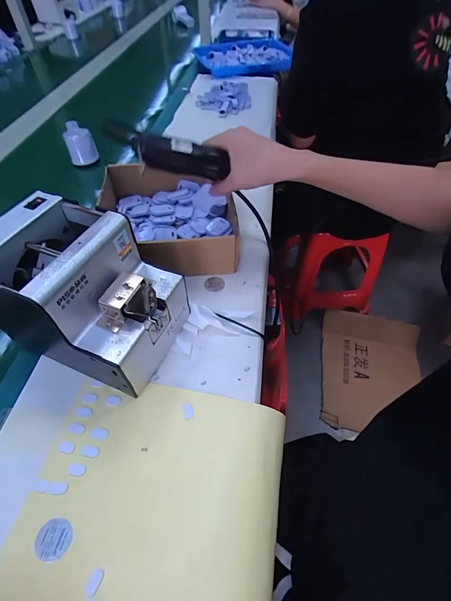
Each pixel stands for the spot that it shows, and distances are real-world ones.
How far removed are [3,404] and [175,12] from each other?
191.8 centimetres

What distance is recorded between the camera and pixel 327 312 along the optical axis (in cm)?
128.9

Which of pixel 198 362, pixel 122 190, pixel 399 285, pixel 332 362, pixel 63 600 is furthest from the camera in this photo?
pixel 399 285

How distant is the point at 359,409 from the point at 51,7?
228.3cm

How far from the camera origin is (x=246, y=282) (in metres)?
0.46

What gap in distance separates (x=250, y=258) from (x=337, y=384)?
84.2 cm

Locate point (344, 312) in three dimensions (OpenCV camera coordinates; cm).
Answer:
(48.0, 5.0, 128.5)

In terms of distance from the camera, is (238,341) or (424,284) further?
(424,284)

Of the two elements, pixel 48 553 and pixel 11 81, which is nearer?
pixel 48 553

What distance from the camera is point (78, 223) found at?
1.171 feet

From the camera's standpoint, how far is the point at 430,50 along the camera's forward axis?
621mm

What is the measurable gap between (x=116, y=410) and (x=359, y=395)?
101.8cm

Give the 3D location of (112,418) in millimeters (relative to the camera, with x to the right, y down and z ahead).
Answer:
(-118, 124, 333)

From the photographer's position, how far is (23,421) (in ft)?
1.11

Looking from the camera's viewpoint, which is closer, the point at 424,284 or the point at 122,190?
the point at 122,190

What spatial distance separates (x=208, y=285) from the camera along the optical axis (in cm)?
45.7

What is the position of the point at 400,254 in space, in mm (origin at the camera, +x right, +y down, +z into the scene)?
(712, -186, 1294)

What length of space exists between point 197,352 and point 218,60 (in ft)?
3.59

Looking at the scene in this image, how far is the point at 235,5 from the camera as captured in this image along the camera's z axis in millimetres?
1578

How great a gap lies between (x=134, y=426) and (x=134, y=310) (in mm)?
122

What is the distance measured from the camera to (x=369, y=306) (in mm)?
1417

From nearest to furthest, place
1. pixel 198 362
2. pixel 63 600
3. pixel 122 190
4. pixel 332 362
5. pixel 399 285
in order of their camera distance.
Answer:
pixel 63 600 → pixel 198 362 → pixel 122 190 → pixel 332 362 → pixel 399 285

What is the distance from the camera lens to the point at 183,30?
157.0 cm
